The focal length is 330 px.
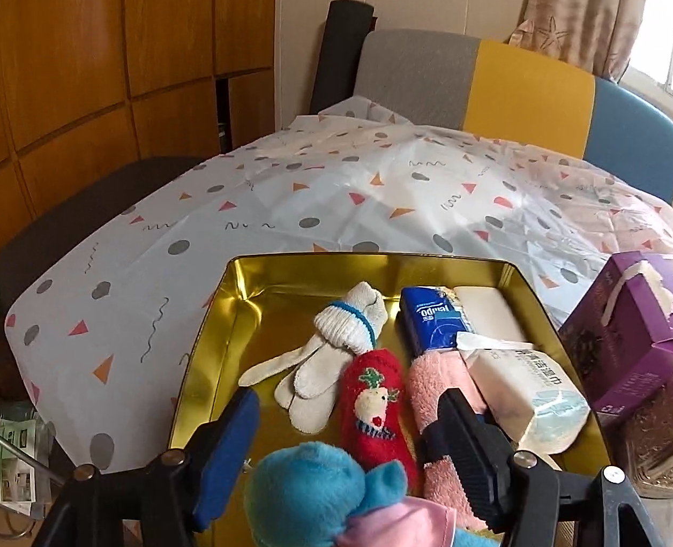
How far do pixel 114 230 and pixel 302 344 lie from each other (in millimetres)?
402

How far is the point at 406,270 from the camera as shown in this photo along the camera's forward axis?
0.310m

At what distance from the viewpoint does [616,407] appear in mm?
176

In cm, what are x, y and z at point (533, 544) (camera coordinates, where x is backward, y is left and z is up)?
(-3.9, -3.8, -5.2)

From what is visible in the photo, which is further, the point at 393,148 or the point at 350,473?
the point at 393,148

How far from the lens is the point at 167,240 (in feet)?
1.362

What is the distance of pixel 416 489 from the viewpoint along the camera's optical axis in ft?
0.548

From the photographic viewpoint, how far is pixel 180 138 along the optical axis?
3.244ft

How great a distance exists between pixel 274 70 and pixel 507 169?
1.160 meters

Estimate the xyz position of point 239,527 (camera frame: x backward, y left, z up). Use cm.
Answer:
(-15.6, 6.4, -15.9)

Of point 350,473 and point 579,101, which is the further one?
point 579,101

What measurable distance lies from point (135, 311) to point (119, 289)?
5.5 centimetres

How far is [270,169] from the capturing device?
58.6 cm

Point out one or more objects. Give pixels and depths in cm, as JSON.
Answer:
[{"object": "white glove", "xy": [328, 353], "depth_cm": 22.9}, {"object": "white wipes pack", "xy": [522, 384], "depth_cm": 17.5}, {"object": "blue plush toy", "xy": [318, 497], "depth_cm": 12.4}, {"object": "blue tissue pack", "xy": [431, 327], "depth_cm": 25.1}, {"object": "gold tray", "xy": [222, 315], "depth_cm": 26.5}, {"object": "red sock", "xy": [374, 412], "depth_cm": 18.9}]

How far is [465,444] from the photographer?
0.082 meters

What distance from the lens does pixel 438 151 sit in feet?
1.941

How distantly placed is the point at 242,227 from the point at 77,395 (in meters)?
0.293

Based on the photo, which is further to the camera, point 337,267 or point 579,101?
point 579,101
